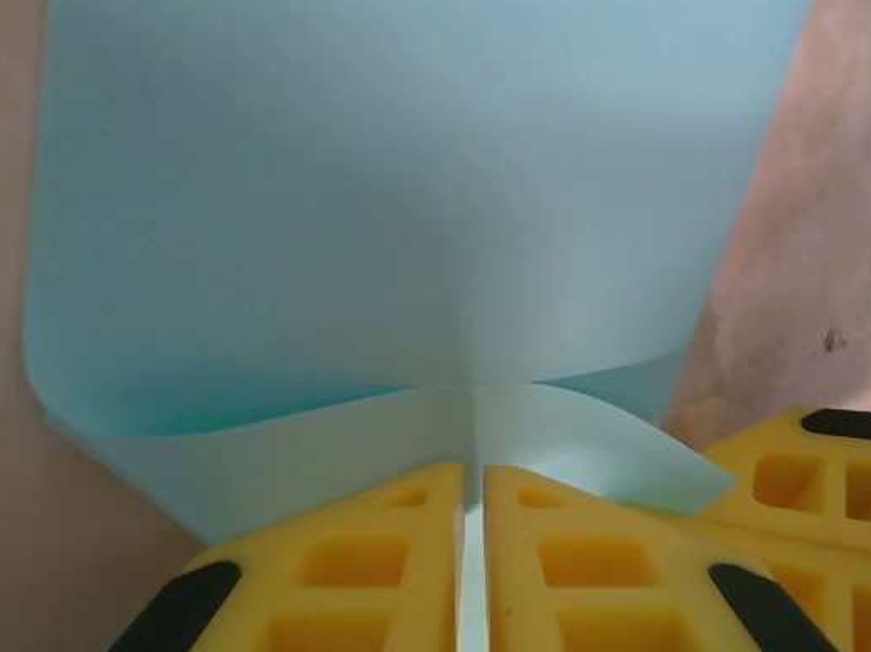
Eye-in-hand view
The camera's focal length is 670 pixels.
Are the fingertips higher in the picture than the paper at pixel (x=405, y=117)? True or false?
false
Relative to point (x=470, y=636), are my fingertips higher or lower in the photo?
higher
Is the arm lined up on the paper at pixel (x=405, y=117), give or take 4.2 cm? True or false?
false
